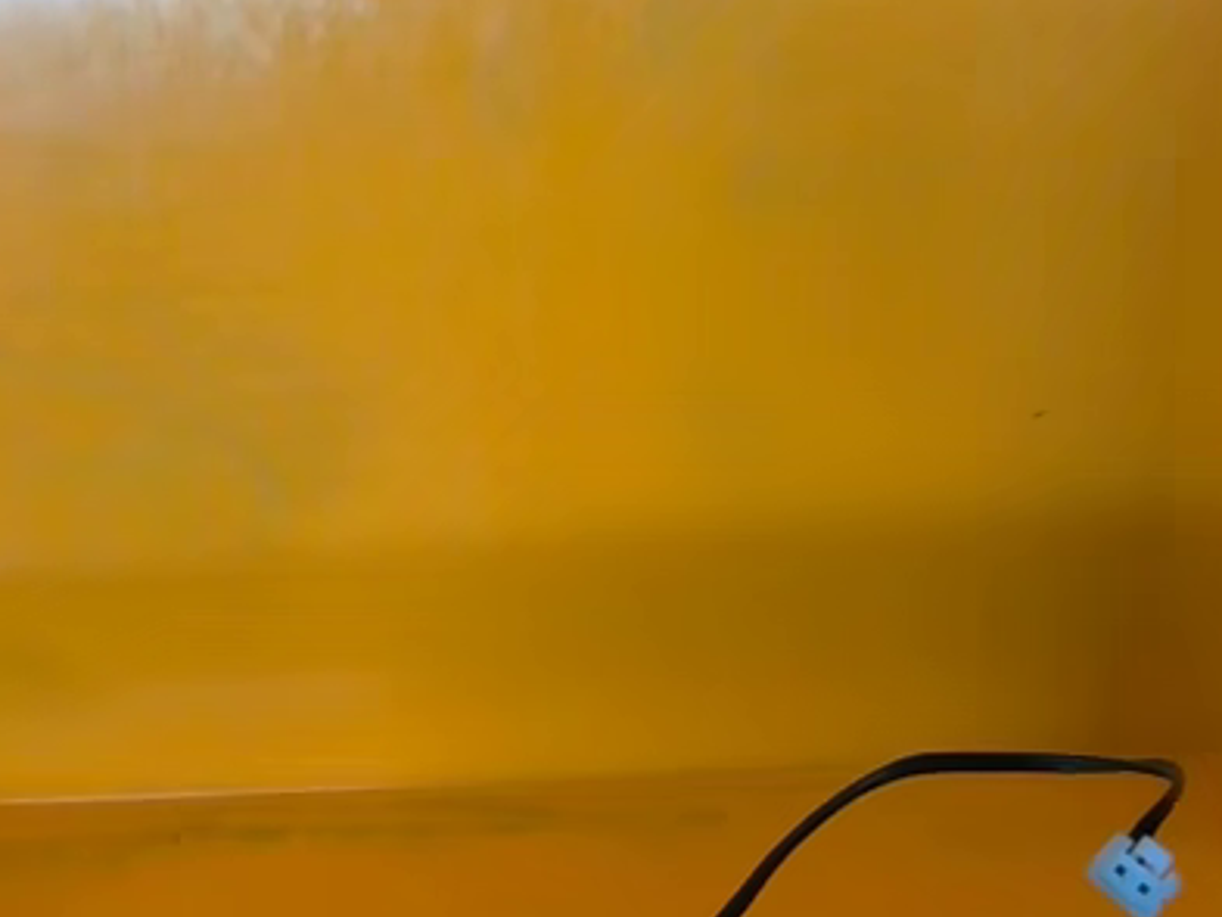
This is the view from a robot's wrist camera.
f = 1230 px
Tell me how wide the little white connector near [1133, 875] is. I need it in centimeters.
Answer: 1.4 cm
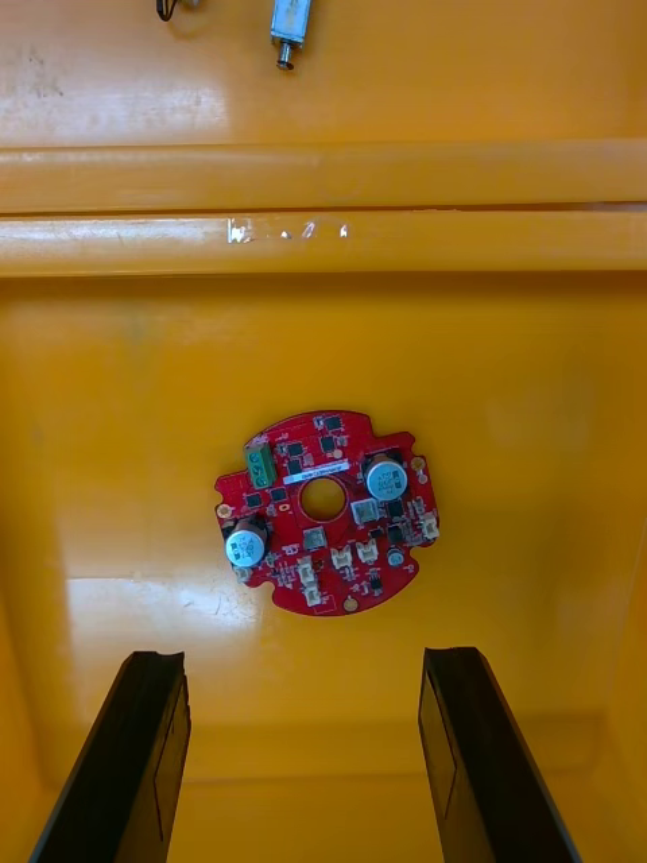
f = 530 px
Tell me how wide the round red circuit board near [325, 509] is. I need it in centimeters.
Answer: 8.8 cm
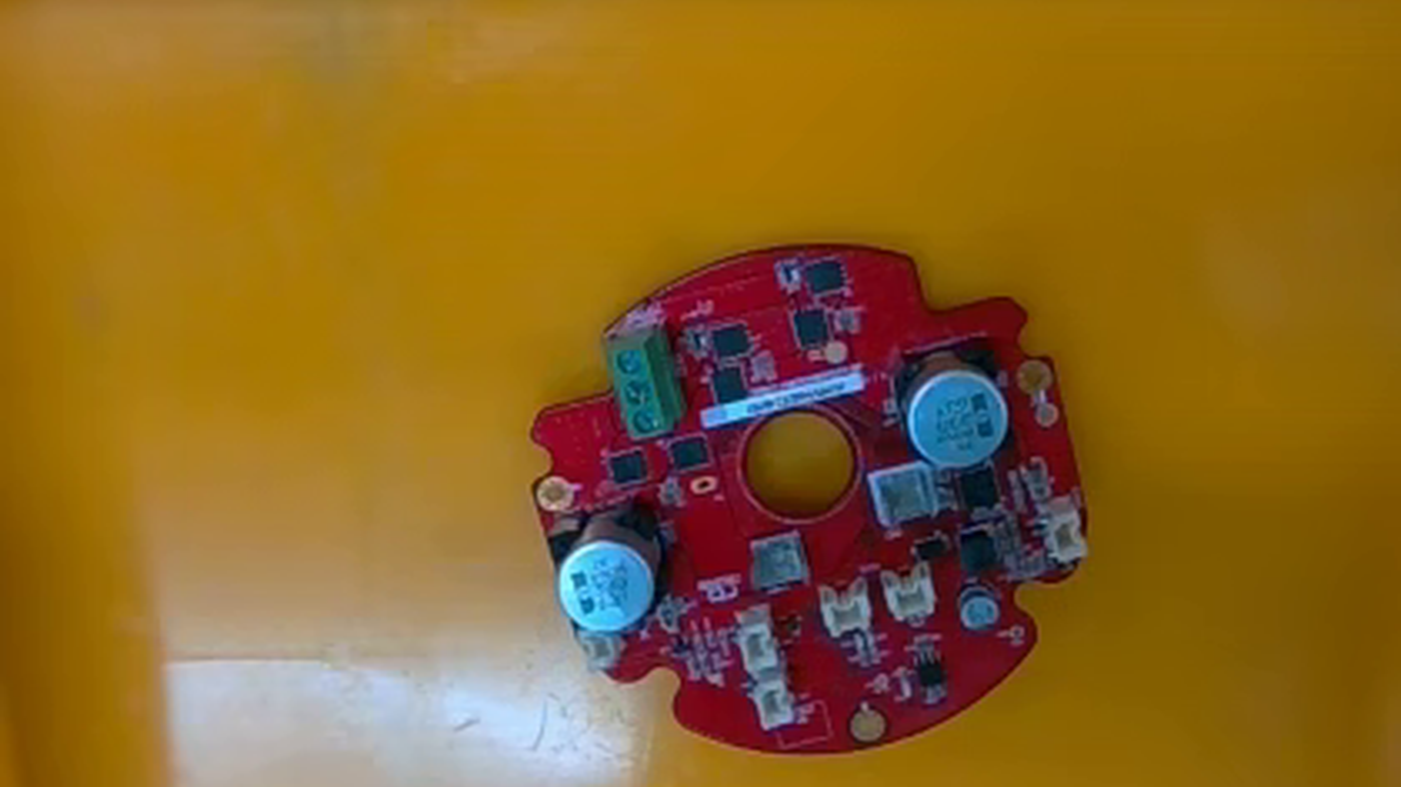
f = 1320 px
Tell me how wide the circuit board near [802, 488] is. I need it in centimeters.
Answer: 8.8 cm
